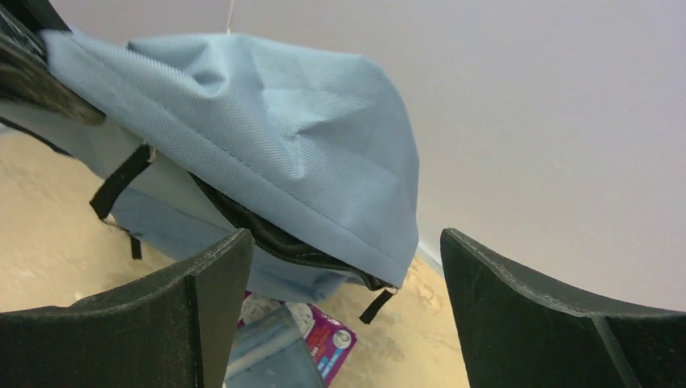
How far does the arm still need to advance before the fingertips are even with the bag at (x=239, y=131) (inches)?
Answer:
1.3
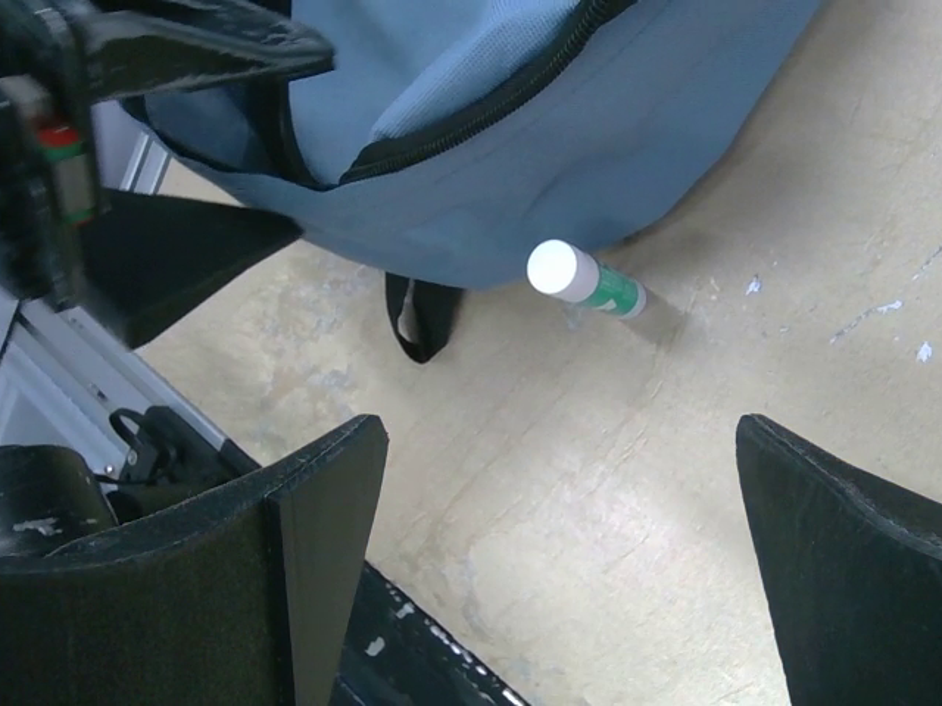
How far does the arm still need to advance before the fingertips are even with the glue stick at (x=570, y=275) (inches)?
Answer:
3.3
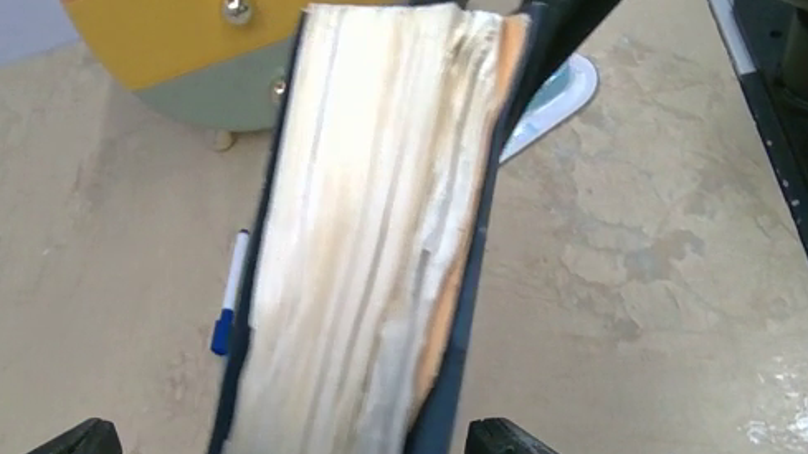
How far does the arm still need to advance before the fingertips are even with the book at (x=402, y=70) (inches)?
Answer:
0.9
